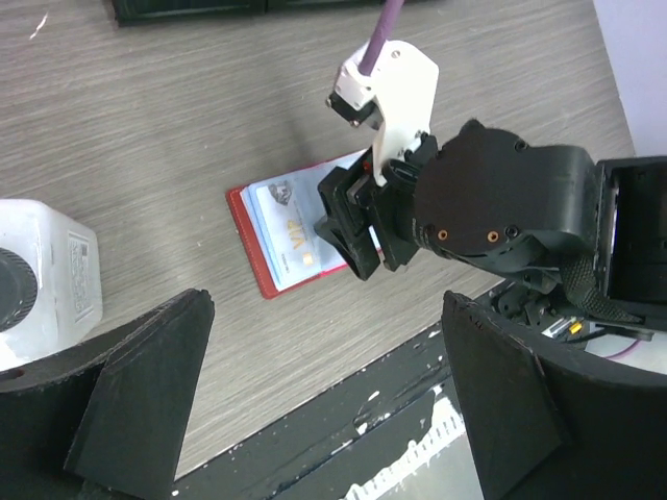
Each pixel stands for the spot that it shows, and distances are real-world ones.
distance from the spot at (183, 96) to the spot at (406, 242)?
Answer:
Roughly 22.7cm.
Find the distance between the spot at (443, 276) and the camera.
Answer:
Roughly 45.3cm.
How much distance separates the camera from the spot at (579, 369)?
Answer:
Roughly 7.7cm.
How far away from the viewer does the spot at (277, 369) sit?
Answer:
Roughly 37.5cm.
What depth does the camera see the spot at (406, 242) at?
Answer:
Roughly 30.1cm.
